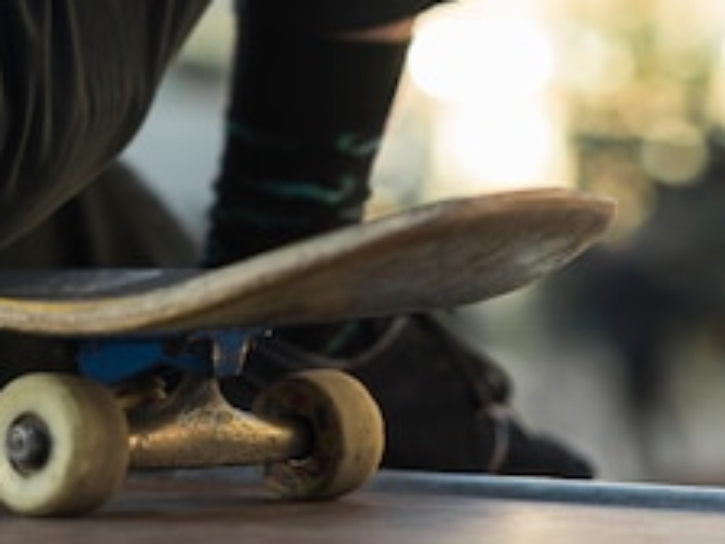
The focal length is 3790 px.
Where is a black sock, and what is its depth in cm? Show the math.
Position in the image: (299, 137)
Edges: (237, 260), (347, 40)
Apparent size = √((347 − 237)² + (260 − 40)²) = 246 px
True size ≈ 13.3 cm
Depth = focal length × true size ÷ apparent size = 3790 × 13.3 ÷ 246 = 204.9 cm
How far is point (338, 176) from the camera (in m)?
2.046
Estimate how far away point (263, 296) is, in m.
1.693
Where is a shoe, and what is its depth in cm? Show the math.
Position in the image: (428, 399)
Edges: (267, 338), (593, 471)
Apparent size = √((593 − 267)² + (471 − 338)²) = 352 px
True size ≈ 19.6 cm
Depth = focal length × true size ÷ apparent size = 3790 × 19.6 ÷ 352 = 211.0 cm
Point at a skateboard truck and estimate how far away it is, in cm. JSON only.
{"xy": [173, 425], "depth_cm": 180.0}
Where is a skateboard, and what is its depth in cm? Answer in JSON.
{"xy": [27, 422], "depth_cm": 176.6}
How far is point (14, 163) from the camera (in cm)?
180.2
